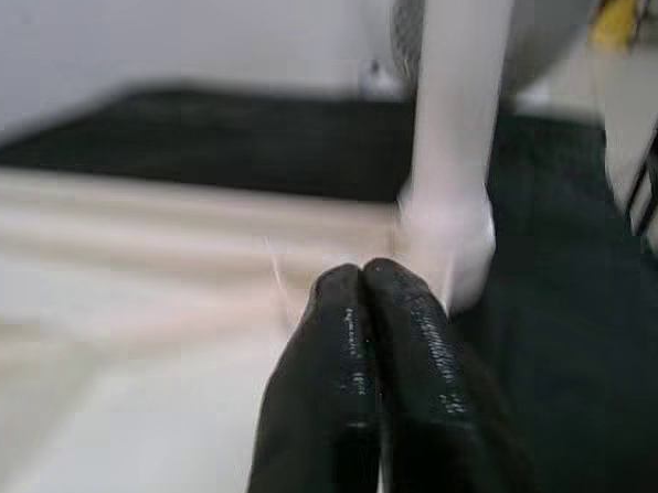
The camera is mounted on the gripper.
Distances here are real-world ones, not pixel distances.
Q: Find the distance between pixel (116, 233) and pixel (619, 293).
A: Around 26.7 cm.
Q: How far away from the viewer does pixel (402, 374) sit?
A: About 6.1 cm from the camera.
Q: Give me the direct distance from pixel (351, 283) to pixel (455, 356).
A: Roughly 2.6 cm.
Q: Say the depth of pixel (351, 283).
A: It's 8.3 cm away.
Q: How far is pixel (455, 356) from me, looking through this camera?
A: It's 6.2 cm away.
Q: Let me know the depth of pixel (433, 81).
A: 18.8 cm from the camera.
